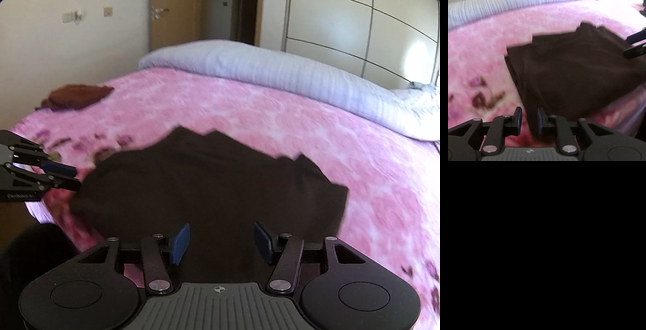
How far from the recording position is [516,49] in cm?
32.5

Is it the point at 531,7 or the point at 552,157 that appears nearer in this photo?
the point at 552,157

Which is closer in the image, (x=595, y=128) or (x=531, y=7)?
(x=595, y=128)

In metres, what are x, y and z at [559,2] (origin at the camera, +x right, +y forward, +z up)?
(0.103, 0.856, 0.554)

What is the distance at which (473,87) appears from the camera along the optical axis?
26.9cm

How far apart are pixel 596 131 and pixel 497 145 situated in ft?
0.208

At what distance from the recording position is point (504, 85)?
26.8 centimetres

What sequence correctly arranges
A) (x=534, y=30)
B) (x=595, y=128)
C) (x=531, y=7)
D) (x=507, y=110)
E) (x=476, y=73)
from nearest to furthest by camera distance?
(x=595, y=128) < (x=507, y=110) < (x=476, y=73) < (x=534, y=30) < (x=531, y=7)

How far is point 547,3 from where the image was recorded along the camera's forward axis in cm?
83.6

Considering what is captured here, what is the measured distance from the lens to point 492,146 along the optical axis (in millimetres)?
58

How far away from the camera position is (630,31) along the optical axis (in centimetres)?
48.6

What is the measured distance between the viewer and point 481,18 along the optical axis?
0.665 m

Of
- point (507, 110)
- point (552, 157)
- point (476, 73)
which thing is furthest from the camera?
point (476, 73)

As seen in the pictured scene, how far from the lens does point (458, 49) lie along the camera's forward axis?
42.5cm

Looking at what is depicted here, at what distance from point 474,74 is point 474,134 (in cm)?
28.2

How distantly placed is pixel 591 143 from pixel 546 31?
1.555 feet

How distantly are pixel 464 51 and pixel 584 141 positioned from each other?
1.582 feet

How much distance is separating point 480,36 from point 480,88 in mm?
334

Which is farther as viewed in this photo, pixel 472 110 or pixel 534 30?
pixel 534 30

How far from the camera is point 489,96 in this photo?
244 mm

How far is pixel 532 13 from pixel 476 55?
430 mm

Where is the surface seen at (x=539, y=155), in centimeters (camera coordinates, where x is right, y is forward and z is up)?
(-0.3, 5.8, -3.5)

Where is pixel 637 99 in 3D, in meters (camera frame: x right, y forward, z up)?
(0.182, 0.225, -0.039)
